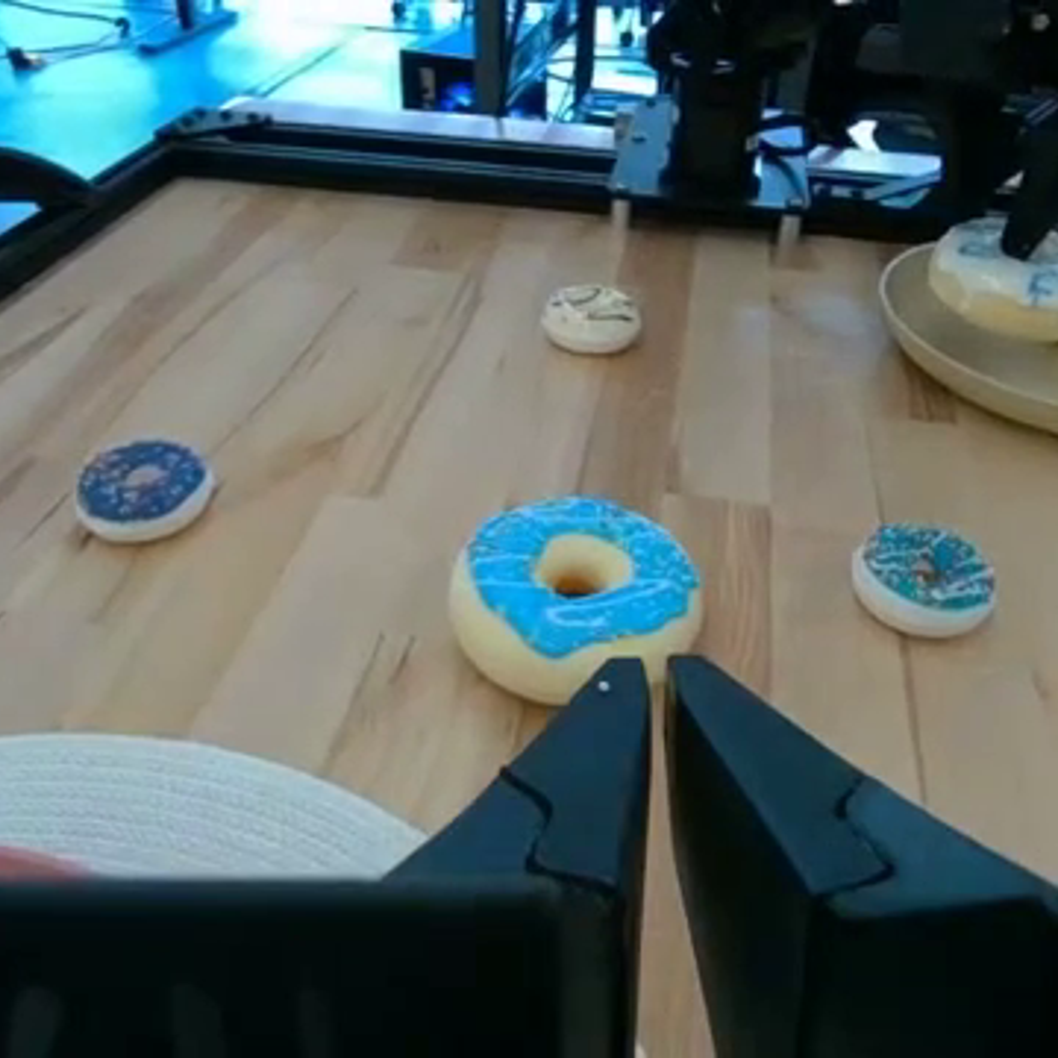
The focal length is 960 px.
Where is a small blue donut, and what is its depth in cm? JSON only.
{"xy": [559, 621], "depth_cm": 29.1}
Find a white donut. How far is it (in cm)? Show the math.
Position in the image: (918, 568)
Edges: (853, 580), (994, 580)
Apparent size = 994 − 853 = 141 px
True size ≈ 4.9 cm
Depth = focal length × true size / apparent size = 960 × 4.9 / 141 = 33.4 cm
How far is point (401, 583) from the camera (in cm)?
34.5
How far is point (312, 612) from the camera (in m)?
0.331
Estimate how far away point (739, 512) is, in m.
0.383
